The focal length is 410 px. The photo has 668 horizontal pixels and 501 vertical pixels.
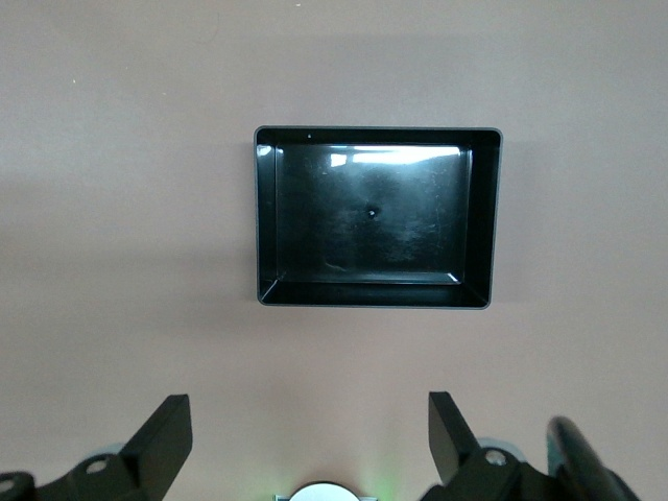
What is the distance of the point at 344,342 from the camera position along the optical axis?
68.0 centimetres

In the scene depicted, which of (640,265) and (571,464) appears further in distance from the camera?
(640,265)

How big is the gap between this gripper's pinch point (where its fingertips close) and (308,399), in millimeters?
569

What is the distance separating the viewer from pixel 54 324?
0.69 m

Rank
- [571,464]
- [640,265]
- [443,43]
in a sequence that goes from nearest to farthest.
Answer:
[571,464]
[443,43]
[640,265]

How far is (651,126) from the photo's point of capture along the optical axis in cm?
60.8

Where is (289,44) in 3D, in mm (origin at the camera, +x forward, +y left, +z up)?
(608, 71, 315)

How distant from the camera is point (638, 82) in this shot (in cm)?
59.9

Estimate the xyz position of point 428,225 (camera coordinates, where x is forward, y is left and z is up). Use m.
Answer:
(0.646, -0.147, 0.042)

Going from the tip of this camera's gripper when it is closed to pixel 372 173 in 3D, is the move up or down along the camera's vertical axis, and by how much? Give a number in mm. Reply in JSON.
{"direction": "up", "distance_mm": 183}

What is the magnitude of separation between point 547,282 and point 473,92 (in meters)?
0.33

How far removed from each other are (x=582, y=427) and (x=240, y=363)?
60.0 centimetres

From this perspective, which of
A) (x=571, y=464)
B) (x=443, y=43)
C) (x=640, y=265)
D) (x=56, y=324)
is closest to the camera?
(x=571, y=464)

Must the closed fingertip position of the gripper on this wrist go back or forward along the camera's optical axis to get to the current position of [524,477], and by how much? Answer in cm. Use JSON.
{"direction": "back", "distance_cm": 6.4}

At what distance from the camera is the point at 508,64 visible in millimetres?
603

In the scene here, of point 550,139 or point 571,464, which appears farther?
point 550,139

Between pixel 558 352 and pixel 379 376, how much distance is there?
0.992 feet

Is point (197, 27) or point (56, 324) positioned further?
point (56, 324)

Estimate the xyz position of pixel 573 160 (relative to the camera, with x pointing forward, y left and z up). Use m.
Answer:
(0.621, -0.367, 0.143)

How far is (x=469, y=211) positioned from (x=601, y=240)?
0.22m

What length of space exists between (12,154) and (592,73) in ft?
3.00

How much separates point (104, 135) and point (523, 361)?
777 mm

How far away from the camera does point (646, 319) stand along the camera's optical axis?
65.6 centimetres

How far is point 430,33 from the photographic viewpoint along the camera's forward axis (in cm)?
60.0

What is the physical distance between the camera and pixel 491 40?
1.962ft

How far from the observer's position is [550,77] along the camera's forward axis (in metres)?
0.60

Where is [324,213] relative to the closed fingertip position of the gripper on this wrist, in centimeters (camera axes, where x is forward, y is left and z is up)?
(48.4, 0.9, 12.2)
